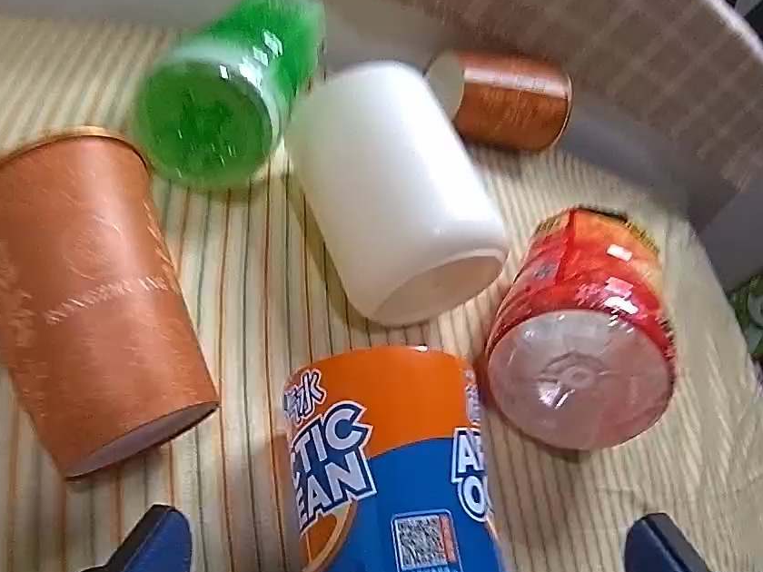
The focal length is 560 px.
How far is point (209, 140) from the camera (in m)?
0.208
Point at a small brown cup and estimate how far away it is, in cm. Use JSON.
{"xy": [60, 247], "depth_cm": 12.3}
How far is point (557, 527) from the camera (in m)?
0.248
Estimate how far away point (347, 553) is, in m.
0.140
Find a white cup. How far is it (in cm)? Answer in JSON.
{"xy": [408, 219], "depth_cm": 20.2}
